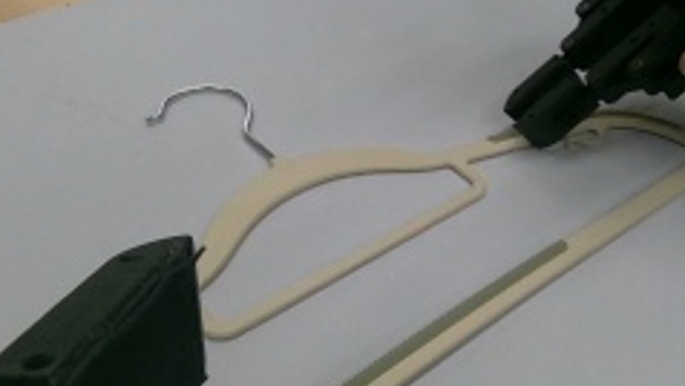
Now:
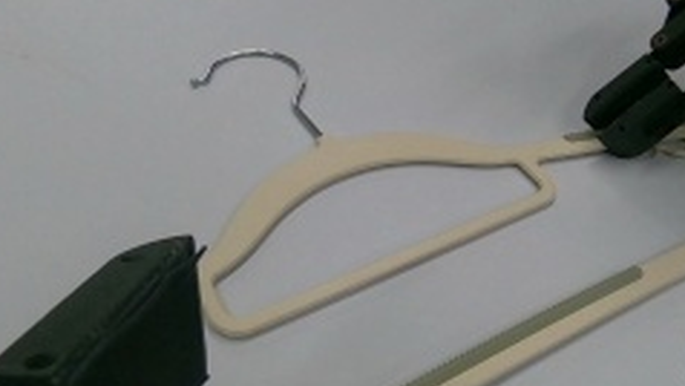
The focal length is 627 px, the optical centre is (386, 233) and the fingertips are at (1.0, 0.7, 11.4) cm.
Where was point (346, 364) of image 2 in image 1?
[325, 355]
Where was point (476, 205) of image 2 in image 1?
[419, 204]
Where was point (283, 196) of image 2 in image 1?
[248, 212]
